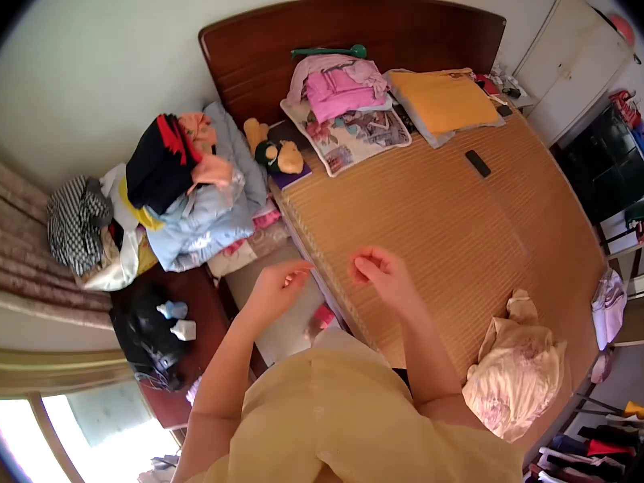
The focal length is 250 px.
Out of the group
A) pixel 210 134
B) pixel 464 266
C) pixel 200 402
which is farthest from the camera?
pixel 464 266

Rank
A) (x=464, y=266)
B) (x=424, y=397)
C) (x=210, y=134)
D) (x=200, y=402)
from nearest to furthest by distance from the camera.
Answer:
(x=200, y=402) → (x=424, y=397) → (x=210, y=134) → (x=464, y=266)

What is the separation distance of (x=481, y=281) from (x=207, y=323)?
1162 mm

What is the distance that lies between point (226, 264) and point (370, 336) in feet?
2.106

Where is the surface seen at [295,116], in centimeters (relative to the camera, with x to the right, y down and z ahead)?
(-11.1, -52.0, 93.2)

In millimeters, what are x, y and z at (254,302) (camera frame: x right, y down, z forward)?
(-104, 95, 368)

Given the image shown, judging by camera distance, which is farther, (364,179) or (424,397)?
(364,179)

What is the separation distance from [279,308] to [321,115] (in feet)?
2.558

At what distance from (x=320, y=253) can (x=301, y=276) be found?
1.568ft

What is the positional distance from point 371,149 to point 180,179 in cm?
72.6

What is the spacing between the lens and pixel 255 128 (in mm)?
866

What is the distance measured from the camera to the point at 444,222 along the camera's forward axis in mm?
940

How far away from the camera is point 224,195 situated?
2.308ft

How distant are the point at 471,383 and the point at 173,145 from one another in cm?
125.0

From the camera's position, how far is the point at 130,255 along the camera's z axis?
751 millimetres

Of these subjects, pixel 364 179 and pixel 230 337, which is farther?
pixel 364 179

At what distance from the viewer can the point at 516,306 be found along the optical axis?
0.773 m

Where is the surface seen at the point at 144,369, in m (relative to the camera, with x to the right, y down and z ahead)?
(-0.759, 0.542, 0.747)

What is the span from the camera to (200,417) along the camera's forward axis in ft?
0.890

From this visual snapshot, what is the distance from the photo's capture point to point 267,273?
379 millimetres

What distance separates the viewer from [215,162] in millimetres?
643

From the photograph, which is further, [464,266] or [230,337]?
[464,266]

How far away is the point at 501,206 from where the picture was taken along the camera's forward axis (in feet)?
3.199
